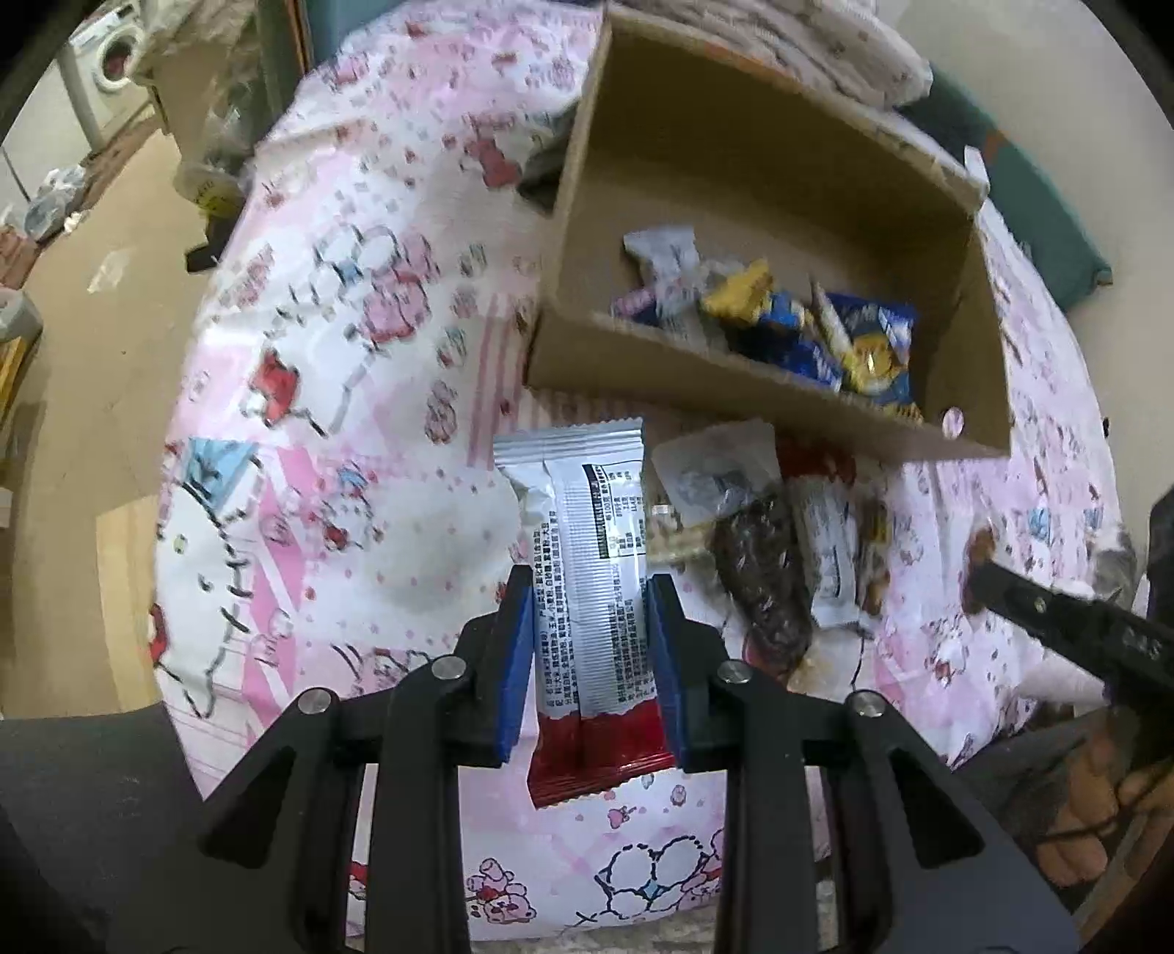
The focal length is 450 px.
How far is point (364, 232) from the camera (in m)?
0.223
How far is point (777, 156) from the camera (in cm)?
21.9
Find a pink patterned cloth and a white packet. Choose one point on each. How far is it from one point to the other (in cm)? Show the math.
Pink patterned cloth: pixel (336, 514), depth ≈ 17.6 cm
White packet: pixel (715, 472), depth ≈ 20.8 cm
Gap in the image plane ≈ 17.2 cm
Depth gap = 20.8 - 17.6 = 3.2 cm
Total distance = √(gap in the image plane² + depth gap²) = √(17.2² + 3.2²) = 17.5 cm
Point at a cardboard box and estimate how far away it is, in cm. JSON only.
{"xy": [687, 130], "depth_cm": 21.4}
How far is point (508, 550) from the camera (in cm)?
19.1
